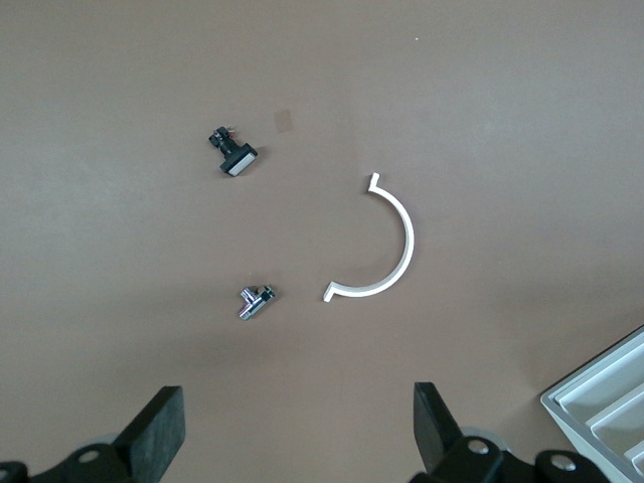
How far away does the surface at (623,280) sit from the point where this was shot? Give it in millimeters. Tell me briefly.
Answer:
Looking through the camera, the surface at (623,280) is about 561 mm away.
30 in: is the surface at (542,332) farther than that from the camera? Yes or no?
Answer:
No
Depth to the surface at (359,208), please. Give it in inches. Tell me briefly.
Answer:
The distance from the camera to the surface at (359,208) is 21.9 in.
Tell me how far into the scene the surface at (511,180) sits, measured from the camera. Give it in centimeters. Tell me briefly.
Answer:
The surface at (511,180) sits 54.8 cm from the camera.
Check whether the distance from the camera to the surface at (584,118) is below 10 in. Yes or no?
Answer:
No
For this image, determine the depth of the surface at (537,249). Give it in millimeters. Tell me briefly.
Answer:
From the lens, the surface at (537,249) is about 558 mm away.
